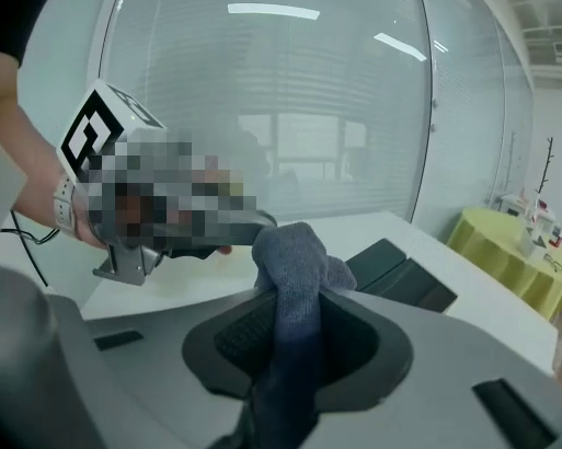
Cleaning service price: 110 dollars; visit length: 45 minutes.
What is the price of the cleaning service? The cleaning service costs 110 dollars.
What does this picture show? It shows a gripper holding a blue-grey cloth at a white table, with a person's arm and another marked device on the left.
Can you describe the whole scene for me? A gripper in the foreground holds a bunched blue-grey cloth over a white table. On the left, a person's arm reaches in beside a second device with a black-and-white marker on it, part of which is pixelated. Behind the table is a glass partition with blinds, and a table with a yellow-green cloth stands off to the right.
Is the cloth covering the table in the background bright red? No, it's yellow-green.
Does the spot at (181, 80) or the spot at (375, 308) sit farther from the camera? The spot at (181, 80) is more distant.
How far is the crumpled blue-grey cloth @ (291, 256) from where the picture was taken? Approximately 0.103 m.
From the camera's point of view, is the spot at (336, 228) or the spot at (271, 93) farther away? That would be the spot at (336, 228).
